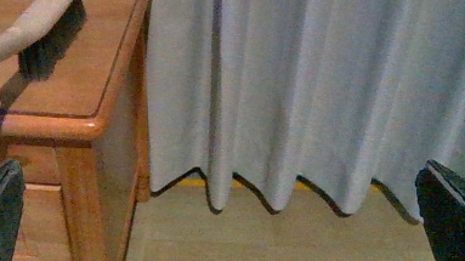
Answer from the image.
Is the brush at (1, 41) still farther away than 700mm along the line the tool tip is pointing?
no
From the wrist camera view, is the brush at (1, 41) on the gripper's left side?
yes
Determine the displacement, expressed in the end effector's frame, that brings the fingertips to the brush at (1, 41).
left by 157mm, then down by 114mm, then forward by 290mm
